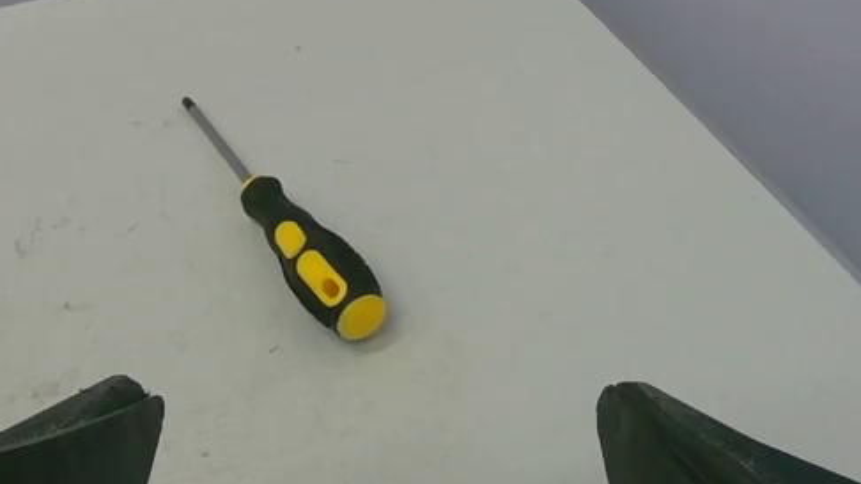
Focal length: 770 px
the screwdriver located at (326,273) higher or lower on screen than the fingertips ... higher
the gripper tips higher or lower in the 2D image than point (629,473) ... higher
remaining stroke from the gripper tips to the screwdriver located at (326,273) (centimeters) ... 12
